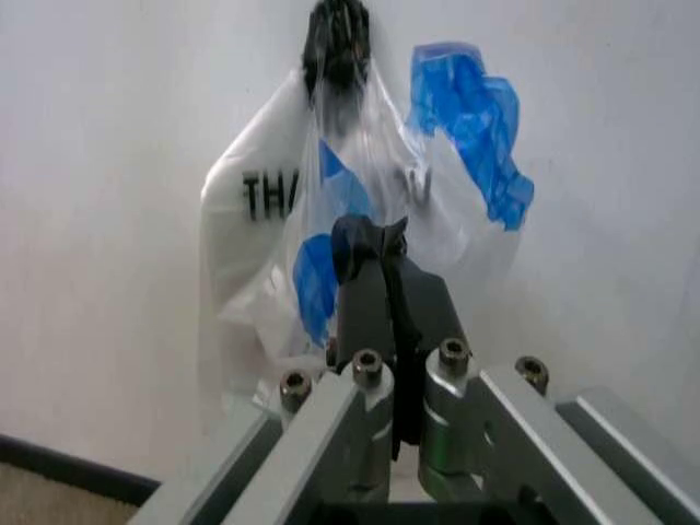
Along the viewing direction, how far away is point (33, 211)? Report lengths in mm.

601

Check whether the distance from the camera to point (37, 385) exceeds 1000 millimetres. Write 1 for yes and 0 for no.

0

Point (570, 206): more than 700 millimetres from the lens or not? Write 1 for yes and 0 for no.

0

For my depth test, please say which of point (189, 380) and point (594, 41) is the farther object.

point (189, 380)

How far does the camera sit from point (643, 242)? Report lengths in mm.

382

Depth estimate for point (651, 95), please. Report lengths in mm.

357

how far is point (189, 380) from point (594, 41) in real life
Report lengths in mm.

638

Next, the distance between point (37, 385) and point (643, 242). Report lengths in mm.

991

